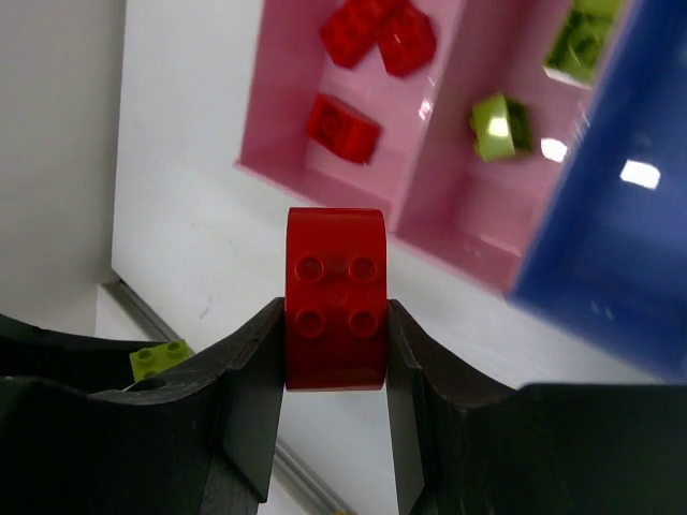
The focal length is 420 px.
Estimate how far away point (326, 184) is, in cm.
33.8
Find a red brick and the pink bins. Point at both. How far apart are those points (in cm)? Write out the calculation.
Red brick: pixel (335, 275), depth ≈ 13.2 cm
Pink bins: pixel (283, 98), depth ≈ 32.8 cm
Gap in the image plane ≈ 13.7 cm
Depth gap = 32.8 - 13.2 = 19.6 cm
Total distance = √(gap in the image plane² + depth gap²) = √(13.7² + 19.6²) = 23.9 cm
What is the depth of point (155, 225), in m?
0.568
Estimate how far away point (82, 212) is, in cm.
63.2
